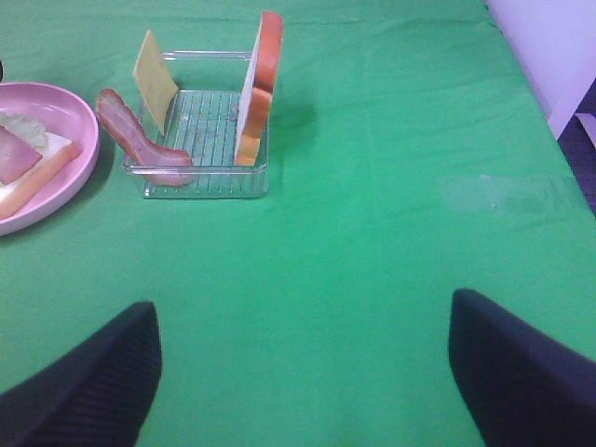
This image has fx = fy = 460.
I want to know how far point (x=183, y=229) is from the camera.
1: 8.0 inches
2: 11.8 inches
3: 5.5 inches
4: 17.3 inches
4
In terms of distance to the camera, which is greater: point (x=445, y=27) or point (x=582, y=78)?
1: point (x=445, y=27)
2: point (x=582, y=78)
1
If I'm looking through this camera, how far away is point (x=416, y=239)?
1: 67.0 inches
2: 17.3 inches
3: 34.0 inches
2
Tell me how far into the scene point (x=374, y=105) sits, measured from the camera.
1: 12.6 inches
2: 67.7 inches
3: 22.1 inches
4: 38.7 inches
3
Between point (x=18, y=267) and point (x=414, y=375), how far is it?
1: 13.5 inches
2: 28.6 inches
1
